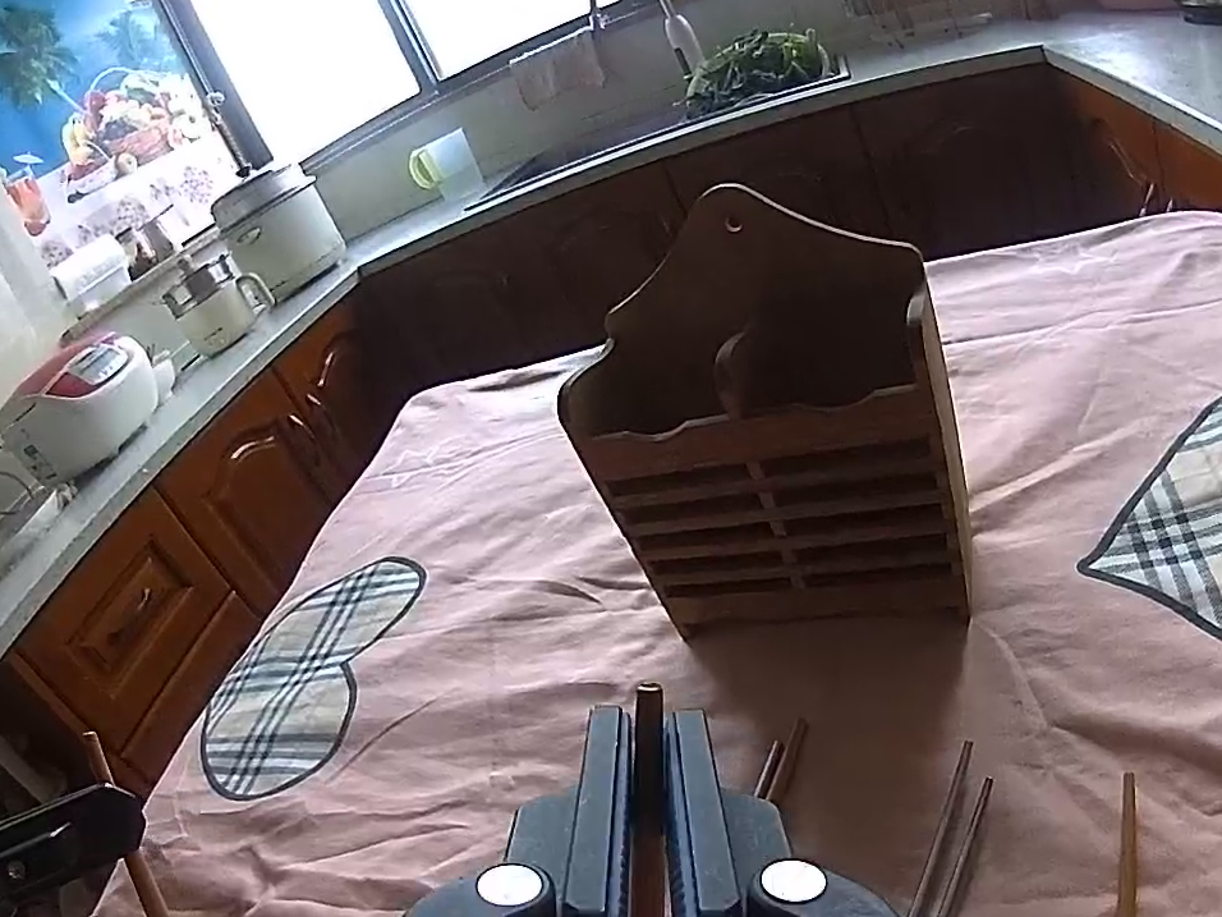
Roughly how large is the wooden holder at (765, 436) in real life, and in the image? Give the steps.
Real size ≈ 18.8 cm
Opposite edges: (748, 188), (771, 620)
Size in the image = √((771 - 748)² + (620 - 188)²) = 433 px
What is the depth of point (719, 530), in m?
0.33
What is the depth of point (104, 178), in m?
1.62
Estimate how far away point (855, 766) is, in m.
0.28
